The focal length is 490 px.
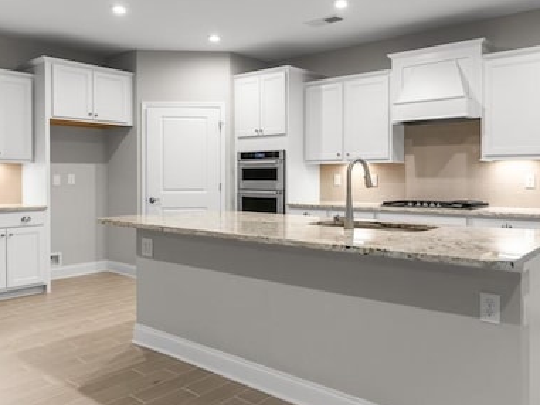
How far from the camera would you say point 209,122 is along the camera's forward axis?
5771mm

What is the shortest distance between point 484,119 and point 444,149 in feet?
2.05

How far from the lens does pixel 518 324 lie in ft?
5.90

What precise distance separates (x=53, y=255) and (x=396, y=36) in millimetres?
4548

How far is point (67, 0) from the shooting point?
4.22 m

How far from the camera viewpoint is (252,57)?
6063 millimetres

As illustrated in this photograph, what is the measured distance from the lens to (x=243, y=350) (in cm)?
287

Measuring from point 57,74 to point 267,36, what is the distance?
7.27ft

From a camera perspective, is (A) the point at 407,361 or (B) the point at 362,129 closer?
(A) the point at 407,361

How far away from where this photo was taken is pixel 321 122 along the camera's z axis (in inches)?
209

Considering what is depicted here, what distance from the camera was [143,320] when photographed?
3551mm

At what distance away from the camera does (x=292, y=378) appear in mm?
2602

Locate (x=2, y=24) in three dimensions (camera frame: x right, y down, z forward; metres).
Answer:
(-2.61, -1.75, 4.94)

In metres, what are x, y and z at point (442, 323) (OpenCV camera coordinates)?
(0.73, 0.51, 2.02)

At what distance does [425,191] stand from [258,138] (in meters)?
1.99

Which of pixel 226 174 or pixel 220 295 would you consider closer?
pixel 220 295

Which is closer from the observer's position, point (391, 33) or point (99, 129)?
point (391, 33)

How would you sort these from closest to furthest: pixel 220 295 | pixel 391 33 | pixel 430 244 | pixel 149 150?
pixel 430 244 < pixel 220 295 < pixel 391 33 < pixel 149 150

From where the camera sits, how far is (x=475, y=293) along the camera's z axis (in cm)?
191

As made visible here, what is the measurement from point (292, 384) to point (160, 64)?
14.3 ft

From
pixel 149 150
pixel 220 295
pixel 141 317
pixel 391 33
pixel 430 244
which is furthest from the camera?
pixel 149 150

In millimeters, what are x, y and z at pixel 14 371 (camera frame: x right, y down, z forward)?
(-1538, 1024, 3164)

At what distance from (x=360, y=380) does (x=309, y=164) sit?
11.6 ft
